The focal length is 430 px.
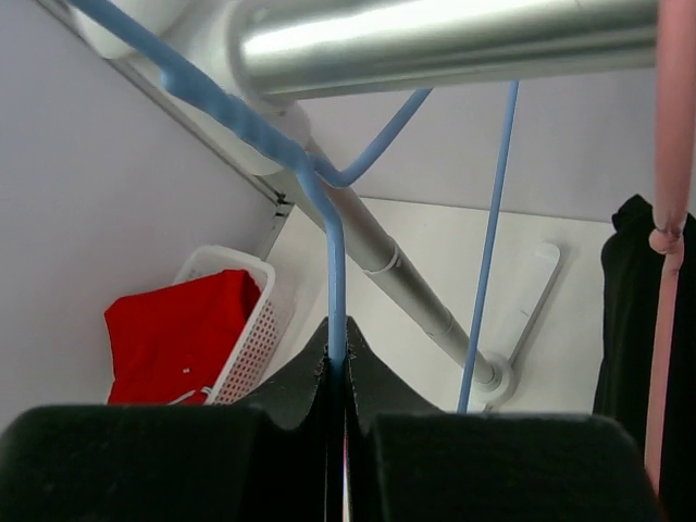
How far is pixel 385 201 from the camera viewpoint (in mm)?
738

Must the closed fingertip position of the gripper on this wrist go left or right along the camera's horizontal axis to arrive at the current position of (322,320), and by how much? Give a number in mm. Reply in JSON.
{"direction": "left", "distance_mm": 38}

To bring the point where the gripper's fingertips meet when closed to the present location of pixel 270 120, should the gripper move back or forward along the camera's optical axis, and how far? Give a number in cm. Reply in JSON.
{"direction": "back", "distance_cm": 3.9}

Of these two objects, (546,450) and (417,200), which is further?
(417,200)

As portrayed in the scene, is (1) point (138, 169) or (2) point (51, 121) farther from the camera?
(1) point (138, 169)

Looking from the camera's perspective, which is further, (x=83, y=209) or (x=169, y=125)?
(x=169, y=125)

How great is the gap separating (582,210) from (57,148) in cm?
74.7

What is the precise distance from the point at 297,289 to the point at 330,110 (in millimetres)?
322

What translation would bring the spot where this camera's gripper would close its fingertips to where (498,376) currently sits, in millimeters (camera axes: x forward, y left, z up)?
(327, -173, -106)

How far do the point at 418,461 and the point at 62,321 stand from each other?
811 millimetres

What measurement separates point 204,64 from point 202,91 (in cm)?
1.1

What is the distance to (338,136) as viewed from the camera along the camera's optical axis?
613 millimetres

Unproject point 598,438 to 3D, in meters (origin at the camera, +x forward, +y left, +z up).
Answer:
(0.033, -0.019, -0.014)

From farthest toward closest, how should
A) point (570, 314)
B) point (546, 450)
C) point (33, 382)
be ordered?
point (33, 382) > point (570, 314) > point (546, 450)

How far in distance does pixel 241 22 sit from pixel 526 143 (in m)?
0.432

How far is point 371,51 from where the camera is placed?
0.242ft

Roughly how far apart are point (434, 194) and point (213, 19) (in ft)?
1.919

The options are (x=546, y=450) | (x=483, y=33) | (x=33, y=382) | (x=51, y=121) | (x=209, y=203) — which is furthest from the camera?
(x=209, y=203)

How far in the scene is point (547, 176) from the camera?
0.492m

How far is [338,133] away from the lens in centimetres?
60.7

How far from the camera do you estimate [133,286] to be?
762 mm

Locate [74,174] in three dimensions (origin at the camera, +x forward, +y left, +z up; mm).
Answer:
(662, 429, 141)

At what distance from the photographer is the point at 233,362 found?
608 mm

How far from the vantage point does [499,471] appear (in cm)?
3.1

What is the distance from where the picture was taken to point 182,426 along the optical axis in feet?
0.107

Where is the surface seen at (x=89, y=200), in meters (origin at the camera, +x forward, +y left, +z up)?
(0.684, 0.418, 0.104)

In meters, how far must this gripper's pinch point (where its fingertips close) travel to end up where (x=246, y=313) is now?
0.595
